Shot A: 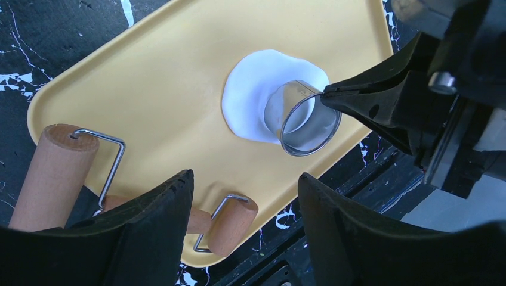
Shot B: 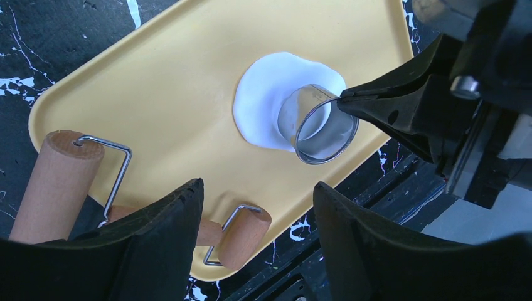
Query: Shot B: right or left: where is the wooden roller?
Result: left
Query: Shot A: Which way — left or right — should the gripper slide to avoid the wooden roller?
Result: right
